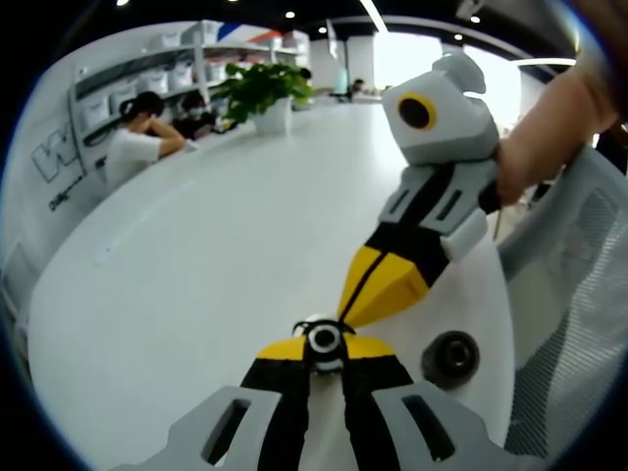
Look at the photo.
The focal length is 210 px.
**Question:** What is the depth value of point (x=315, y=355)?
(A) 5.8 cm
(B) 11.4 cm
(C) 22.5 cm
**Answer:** B

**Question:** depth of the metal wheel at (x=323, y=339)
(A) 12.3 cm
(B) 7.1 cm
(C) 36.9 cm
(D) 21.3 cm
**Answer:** A

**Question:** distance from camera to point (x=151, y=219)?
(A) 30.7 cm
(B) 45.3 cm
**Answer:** A

